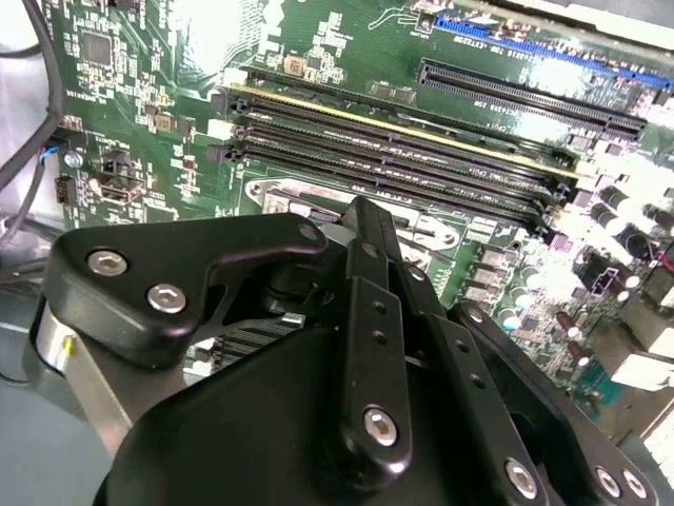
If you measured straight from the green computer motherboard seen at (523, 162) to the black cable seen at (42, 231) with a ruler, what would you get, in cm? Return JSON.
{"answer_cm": 25.5}
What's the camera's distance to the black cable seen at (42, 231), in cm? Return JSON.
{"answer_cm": 23.6}
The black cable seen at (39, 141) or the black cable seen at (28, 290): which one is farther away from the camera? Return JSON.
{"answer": "black cable seen at (28, 290)"}
